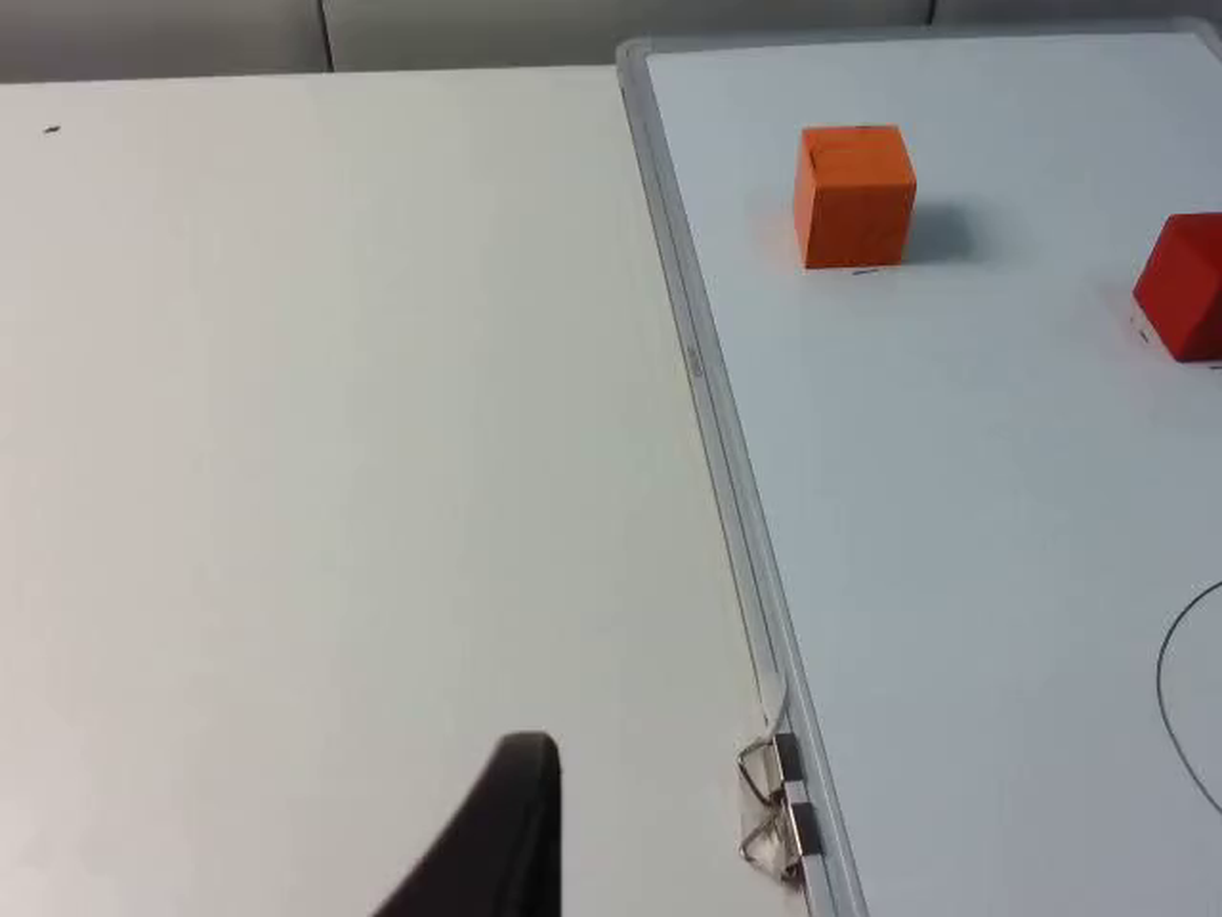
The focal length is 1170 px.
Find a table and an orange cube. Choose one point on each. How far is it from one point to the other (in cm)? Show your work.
Table: pixel (344, 419), depth ≈ 53.4 cm
Orange cube: pixel (852, 193), depth ≈ 57.0 cm
Gap in the image plane ≈ 26.3 cm
Depth gap = 57.0 - 53.4 = 3.6 cm
Straight-line distance = √(gap in the image plane² + depth gap²) = √(26.3² + 3.6²) = 26.5 cm
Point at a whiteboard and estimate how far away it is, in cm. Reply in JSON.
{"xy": [955, 535], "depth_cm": 49.3}
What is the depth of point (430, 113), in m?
0.701
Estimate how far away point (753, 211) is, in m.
0.639
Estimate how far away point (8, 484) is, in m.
0.505
